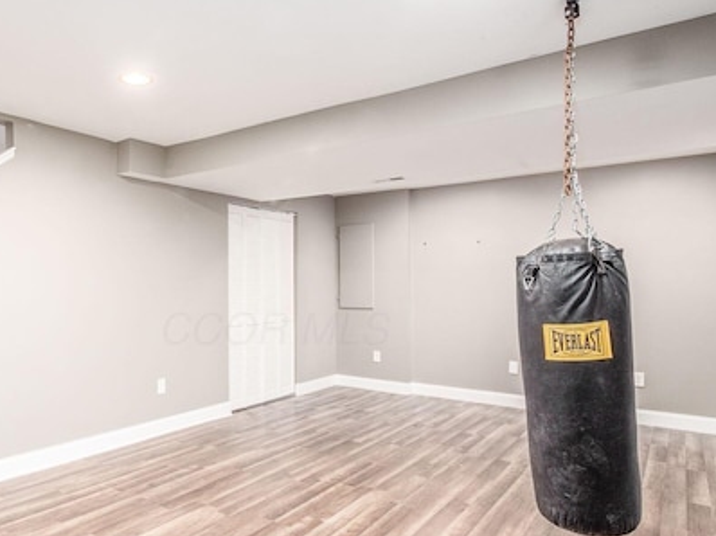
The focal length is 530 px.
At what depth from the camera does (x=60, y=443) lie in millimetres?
3475

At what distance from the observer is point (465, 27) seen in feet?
8.52

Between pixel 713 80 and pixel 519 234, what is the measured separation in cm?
311

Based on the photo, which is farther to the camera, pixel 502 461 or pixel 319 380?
pixel 319 380

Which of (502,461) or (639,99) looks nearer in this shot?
(639,99)

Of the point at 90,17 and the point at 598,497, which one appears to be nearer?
the point at 598,497

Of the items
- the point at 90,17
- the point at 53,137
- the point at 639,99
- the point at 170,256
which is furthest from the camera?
the point at 170,256

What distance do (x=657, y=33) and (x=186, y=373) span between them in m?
3.95

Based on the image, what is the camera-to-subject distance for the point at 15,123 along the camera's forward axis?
3.39m

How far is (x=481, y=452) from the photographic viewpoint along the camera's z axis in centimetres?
416

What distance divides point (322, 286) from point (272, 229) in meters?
1.11

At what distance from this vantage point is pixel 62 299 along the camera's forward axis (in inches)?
141

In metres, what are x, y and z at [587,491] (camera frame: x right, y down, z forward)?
(0.69, 0.70, 1.70)

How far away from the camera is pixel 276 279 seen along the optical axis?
5.91 metres

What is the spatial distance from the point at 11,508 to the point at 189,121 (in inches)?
107

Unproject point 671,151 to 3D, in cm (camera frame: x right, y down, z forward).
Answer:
(224, -81, 444)

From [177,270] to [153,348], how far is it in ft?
2.38

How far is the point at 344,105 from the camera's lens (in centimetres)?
351

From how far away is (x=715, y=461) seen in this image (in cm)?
416

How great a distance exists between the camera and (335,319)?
683 cm

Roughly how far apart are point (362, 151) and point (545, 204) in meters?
2.72

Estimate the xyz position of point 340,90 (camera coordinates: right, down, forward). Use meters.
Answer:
(-0.13, -1.02, 3.26)

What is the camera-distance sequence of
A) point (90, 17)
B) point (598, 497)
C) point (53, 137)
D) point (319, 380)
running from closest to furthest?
point (598, 497) < point (90, 17) < point (53, 137) < point (319, 380)
